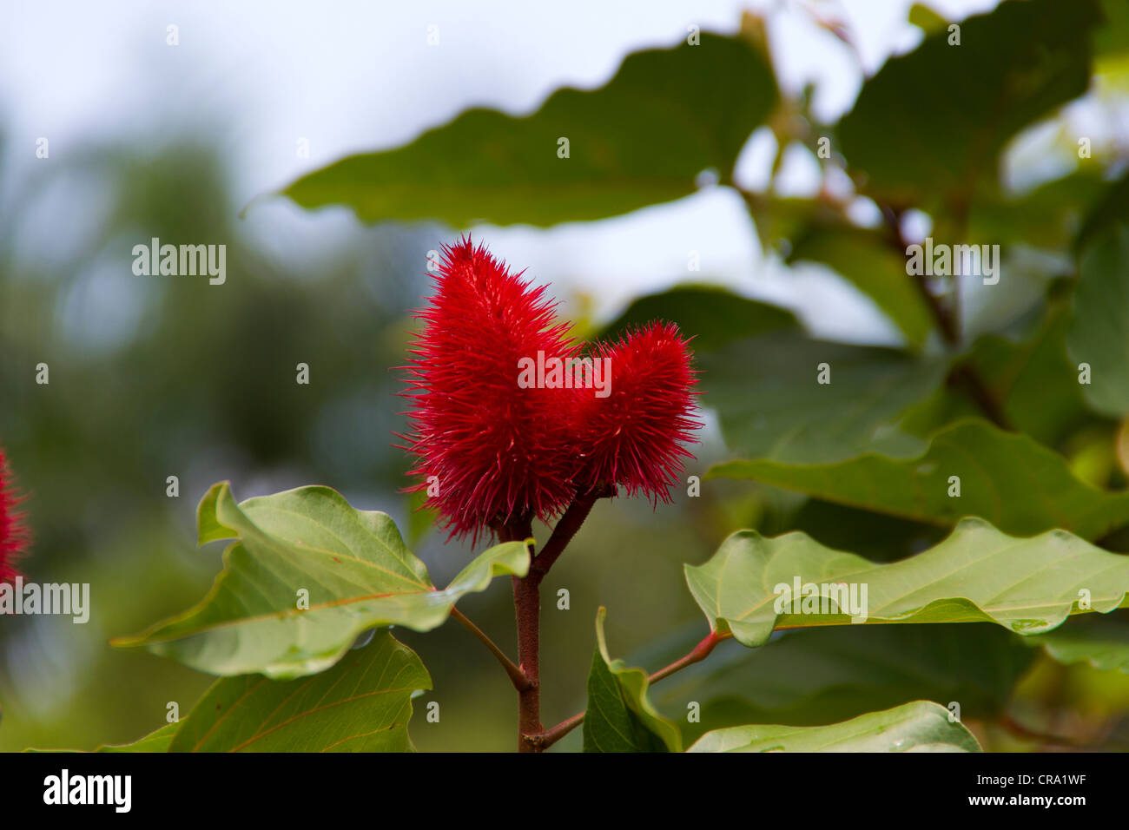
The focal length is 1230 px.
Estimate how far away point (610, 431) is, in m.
0.204
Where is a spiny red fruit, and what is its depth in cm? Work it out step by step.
Pixel: (485, 397)
Endpoints: (467, 239), (497, 525)
Span in the image = sqrt((497 - 467)**2 + (525 - 239)**2) = 288 px
Physical span ~ 4.8 cm
Depth = focal length * physical span / span in the image = 1230 * 4.8 / 288 = 20.5 cm
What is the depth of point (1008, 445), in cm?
28.6
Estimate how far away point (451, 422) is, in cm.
20.7
